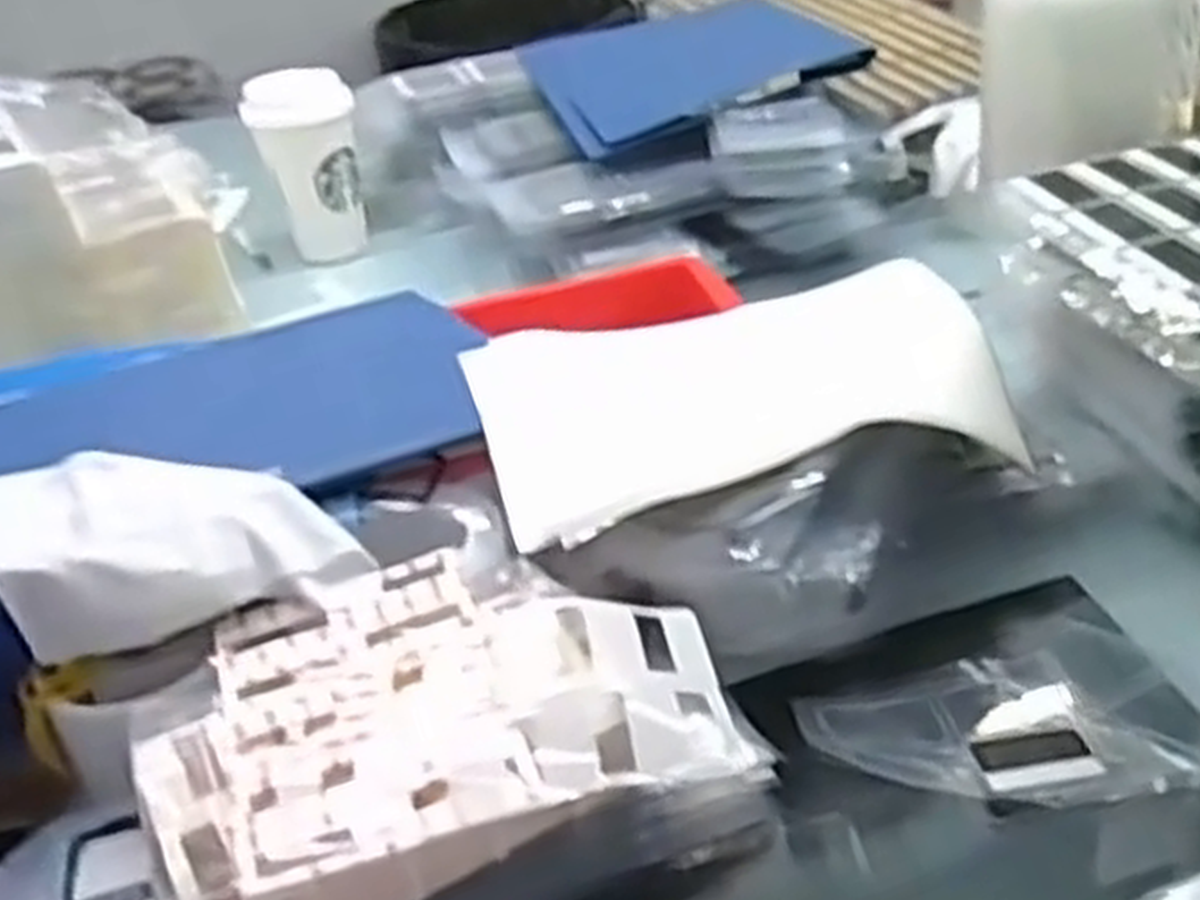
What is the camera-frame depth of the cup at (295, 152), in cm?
112.6
